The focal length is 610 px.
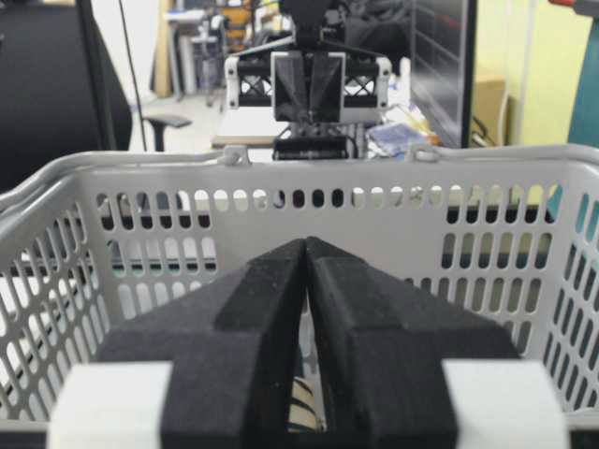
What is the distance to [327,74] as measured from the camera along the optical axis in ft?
1.572

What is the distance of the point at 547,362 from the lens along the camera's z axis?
0.425 meters

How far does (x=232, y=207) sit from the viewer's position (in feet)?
1.400

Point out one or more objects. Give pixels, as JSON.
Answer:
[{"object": "dark monitor", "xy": [445, 65]}, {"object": "office chair", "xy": [160, 126]}, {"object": "yellow-green wall", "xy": [538, 76]}]

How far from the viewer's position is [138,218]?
435mm

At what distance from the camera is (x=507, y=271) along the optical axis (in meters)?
0.427

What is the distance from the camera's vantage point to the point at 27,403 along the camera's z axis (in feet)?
1.039

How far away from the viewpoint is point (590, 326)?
0.363m

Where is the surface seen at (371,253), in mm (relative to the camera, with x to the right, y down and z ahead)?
(53, 15, 434)

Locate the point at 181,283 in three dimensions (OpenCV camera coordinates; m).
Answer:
(-0.085, 0.038, 0.451)

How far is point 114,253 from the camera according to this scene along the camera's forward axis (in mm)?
432
